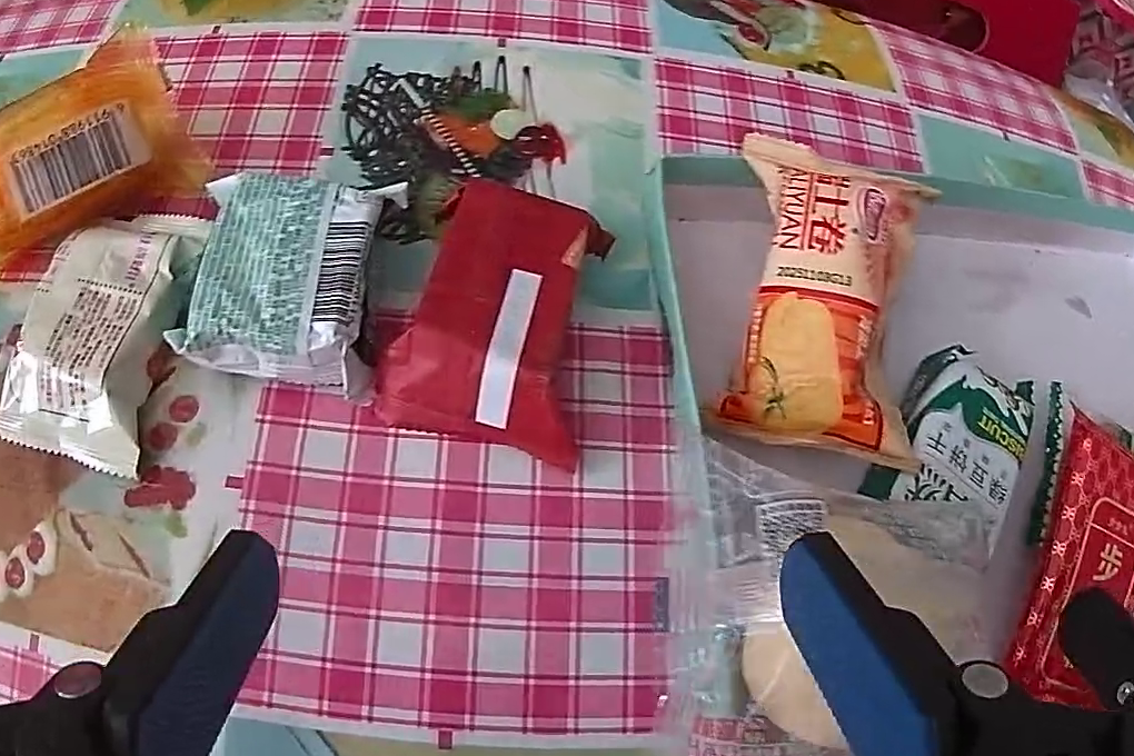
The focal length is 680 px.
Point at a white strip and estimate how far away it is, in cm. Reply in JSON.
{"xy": [525, 285], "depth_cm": 18.9}
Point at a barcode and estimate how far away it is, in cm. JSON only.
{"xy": [92, 149], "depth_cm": 18.4}
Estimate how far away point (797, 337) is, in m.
0.172
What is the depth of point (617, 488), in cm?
18.9
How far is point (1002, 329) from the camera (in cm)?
22.3
